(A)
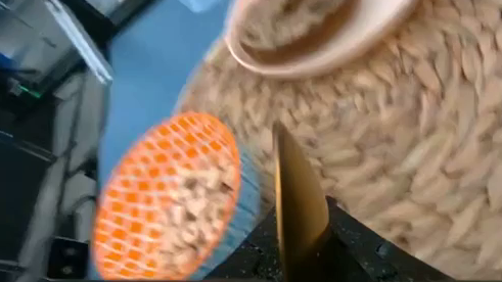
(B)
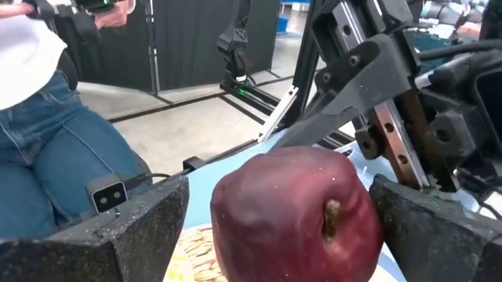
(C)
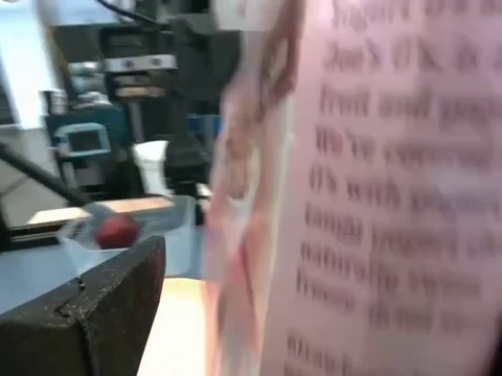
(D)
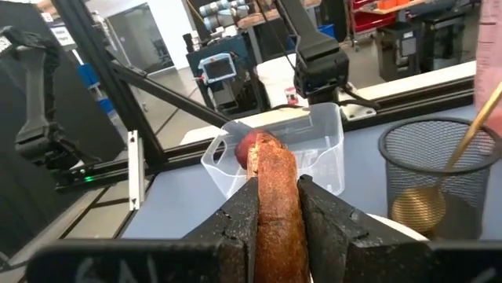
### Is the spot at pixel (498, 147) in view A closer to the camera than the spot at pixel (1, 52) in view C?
Yes.

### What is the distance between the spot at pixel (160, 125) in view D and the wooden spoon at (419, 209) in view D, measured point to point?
Approximately 3498 mm.

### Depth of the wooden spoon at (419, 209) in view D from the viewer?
Approximately 230 mm.

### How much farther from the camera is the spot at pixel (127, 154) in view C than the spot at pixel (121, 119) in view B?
584 mm.

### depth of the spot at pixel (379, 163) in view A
Approximately 195 mm.

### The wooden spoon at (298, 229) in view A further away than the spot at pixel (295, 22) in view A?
No.

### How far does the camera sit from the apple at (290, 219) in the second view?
Approximately 76 mm.

